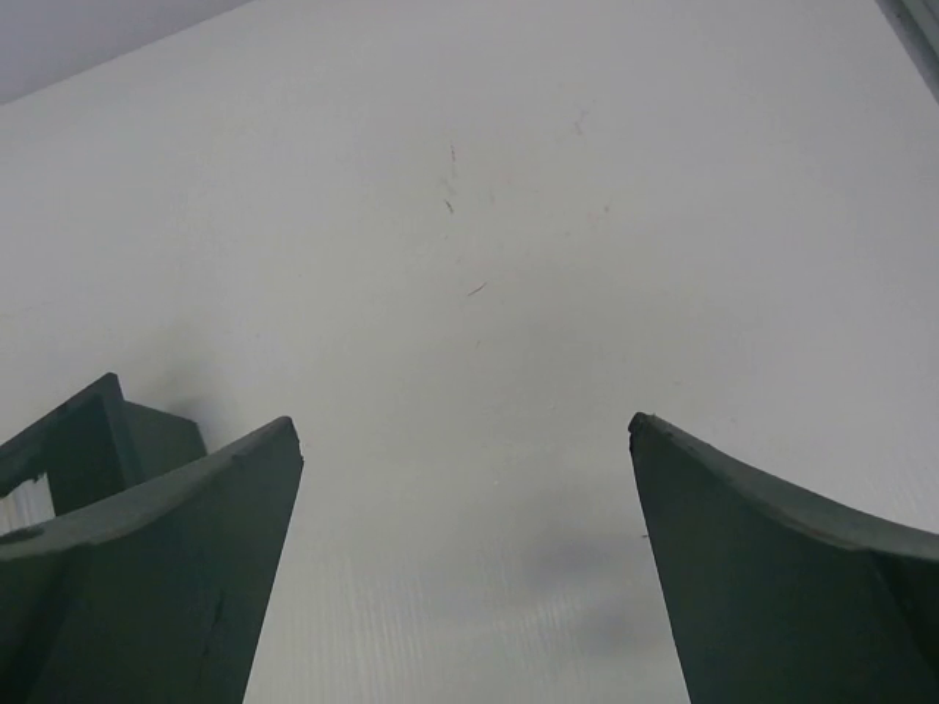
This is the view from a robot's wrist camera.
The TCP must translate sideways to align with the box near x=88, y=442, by 23.4 centimetres to the left.
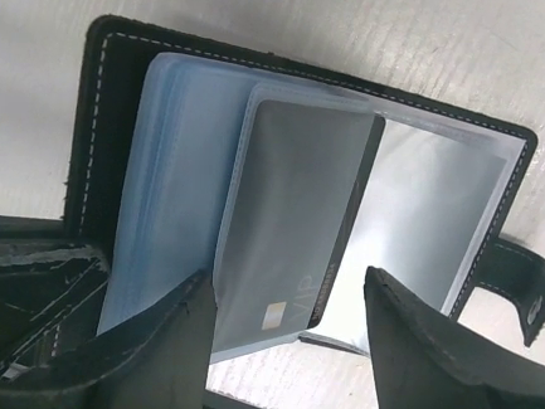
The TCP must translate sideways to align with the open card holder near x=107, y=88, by 3.9 centimetres to the left.
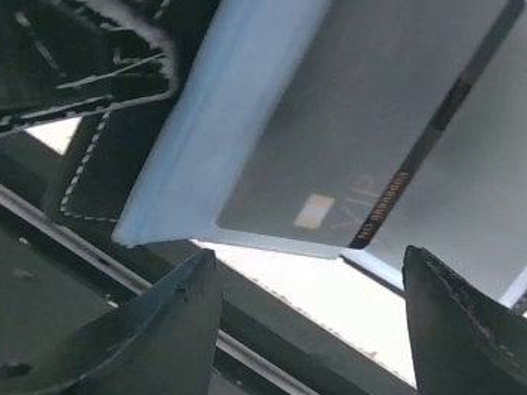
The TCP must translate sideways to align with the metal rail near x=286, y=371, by 1.1 centimetres to the left.
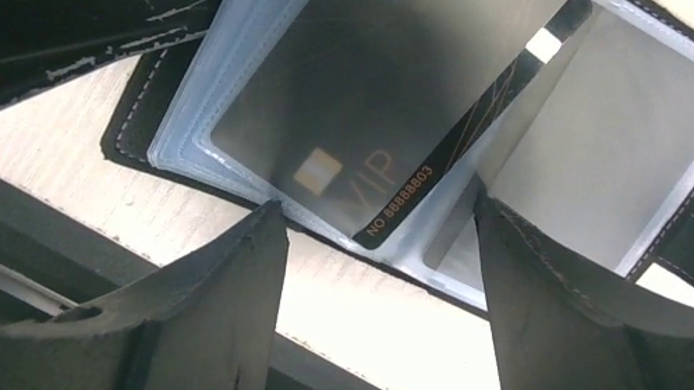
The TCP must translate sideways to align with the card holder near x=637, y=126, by 7.3 centimetres to the right.
